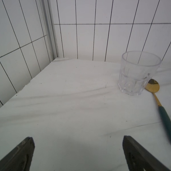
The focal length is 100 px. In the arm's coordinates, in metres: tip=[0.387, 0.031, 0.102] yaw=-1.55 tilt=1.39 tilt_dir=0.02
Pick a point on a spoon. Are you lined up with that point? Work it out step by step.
Spoon: pixel (165, 116)
Where the gripper would land if it went straight down: (77, 170)
Gap right in the image ≈ 0.185 m
Gap up in the image ≈ 0.077 m
Image right, in the arm's axes = (cos(yaw), sin(yaw)) = (cos(-1.55), sin(-1.55)) = (0.021, -1.000)
Image up, in the arm's axes = (-sin(yaw), cos(yaw)) = (1.000, 0.021)
Move = gap right * image right + gap up * image up = 0.185 * (0.021, -1.000) + 0.077 * (1.000, 0.021) = (0.081, -0.183) m
New position = tip + move = (0.387, 0.031) + (0.081, -0.183) = (0.468, -0.152) m
Distance to move = sqrt(0.081^2 + (-0.183)^2) = 0.200 m
Lined up (within 0.02 m)? 0.200 >= 0.02, so no
